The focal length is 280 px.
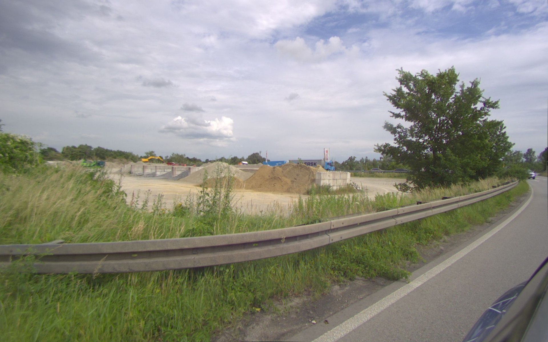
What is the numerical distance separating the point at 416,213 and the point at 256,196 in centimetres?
2358

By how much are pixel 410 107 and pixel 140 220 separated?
16.9 metres

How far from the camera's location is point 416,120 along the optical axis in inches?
718

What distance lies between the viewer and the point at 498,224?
7673 mm

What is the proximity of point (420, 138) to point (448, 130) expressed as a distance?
8.06ft

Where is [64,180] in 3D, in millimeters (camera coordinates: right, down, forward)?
(-4246, 249, 5832)

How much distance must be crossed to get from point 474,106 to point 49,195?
18.5 meters

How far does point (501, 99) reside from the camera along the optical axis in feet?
48.1

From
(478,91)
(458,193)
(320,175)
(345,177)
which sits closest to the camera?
(458,193)

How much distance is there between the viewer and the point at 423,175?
57.0ft

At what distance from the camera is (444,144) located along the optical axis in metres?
16.1

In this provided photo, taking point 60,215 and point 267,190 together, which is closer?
point 60,215

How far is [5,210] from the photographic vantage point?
453 centimetres

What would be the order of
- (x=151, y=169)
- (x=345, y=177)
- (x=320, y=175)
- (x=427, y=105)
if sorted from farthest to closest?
(x=151, y=169) → (x=345, y=177) → (x=320, y=175) → (x=427, y=105)

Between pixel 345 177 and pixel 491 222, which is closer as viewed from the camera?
pixel 491 222

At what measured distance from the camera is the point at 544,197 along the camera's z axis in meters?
15.1

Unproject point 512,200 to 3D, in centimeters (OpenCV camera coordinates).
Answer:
(1169, 151, 1369)

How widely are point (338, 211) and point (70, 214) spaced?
20.4 ft

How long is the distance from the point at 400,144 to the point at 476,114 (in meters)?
4.06

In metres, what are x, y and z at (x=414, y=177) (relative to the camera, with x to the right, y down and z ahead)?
(8.96, 0.59, 17.62)

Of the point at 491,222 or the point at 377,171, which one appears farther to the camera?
the point at 377,171

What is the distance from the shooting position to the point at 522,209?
35.2ft

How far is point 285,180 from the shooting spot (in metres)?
35.9
